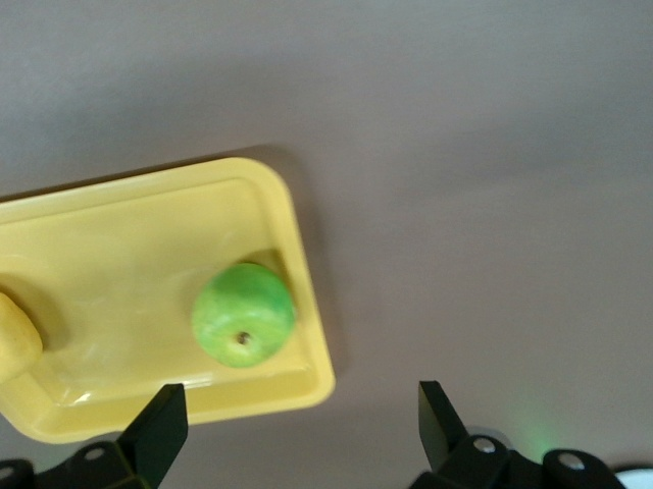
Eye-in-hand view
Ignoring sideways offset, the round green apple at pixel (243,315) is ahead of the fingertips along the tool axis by 12.8 centimetres.
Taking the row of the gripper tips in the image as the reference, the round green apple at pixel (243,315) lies above it.
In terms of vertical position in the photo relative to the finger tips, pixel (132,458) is further down.
